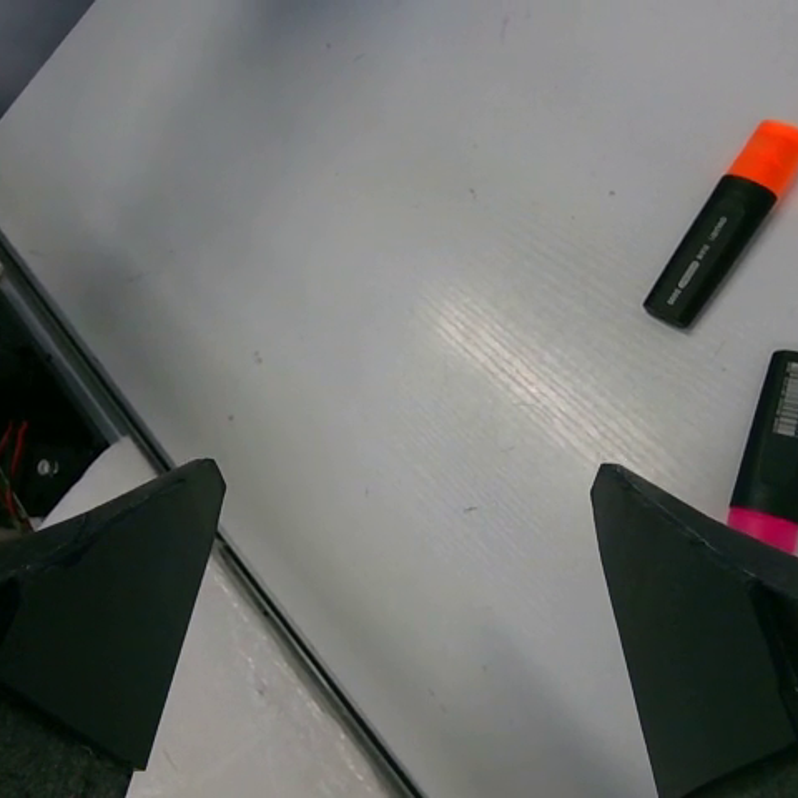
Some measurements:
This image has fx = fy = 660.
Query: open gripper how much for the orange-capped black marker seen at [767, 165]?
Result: 26 millimetres
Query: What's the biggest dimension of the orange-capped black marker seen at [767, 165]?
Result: 107 millimetres
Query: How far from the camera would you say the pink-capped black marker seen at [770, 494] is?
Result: 263 millimetres
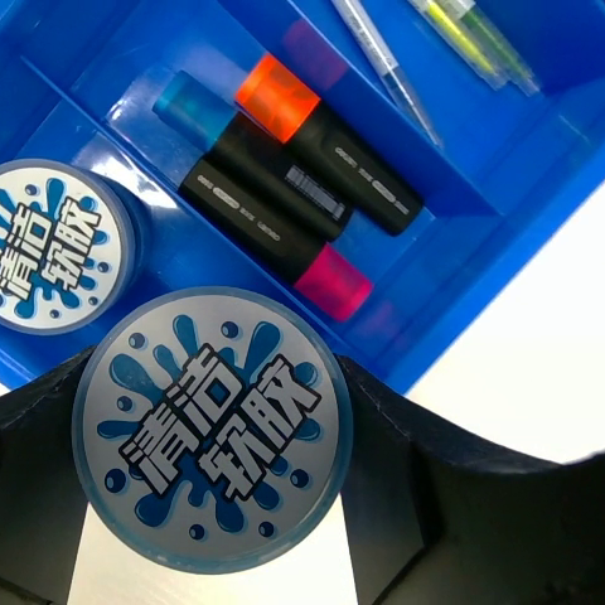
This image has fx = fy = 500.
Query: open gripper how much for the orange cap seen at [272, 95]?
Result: 32 millimetres
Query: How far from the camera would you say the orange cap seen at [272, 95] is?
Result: 228 millimetres
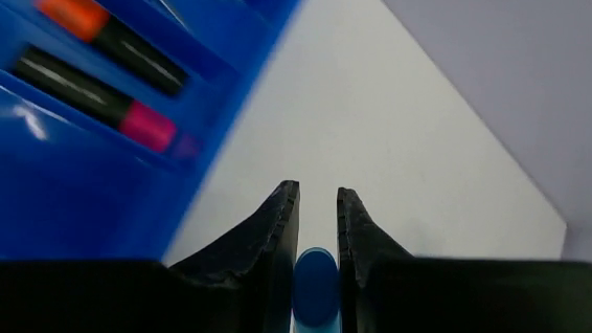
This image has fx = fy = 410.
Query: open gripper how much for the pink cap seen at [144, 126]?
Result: 25 millimetres
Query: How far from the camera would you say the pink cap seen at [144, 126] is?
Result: 295 millimetres
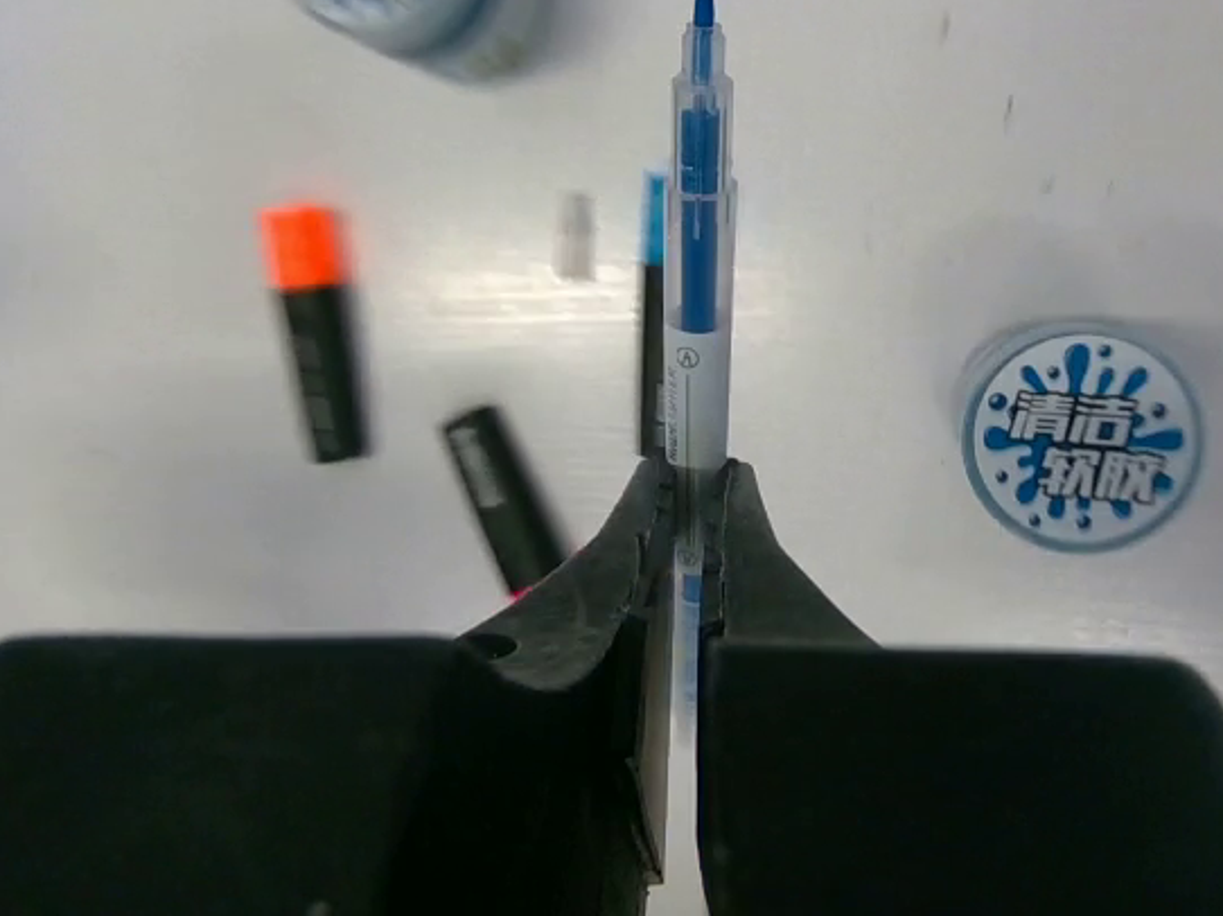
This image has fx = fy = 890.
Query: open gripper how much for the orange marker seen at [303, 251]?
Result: 26 millimetres
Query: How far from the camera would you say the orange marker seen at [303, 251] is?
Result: 354 millimetres
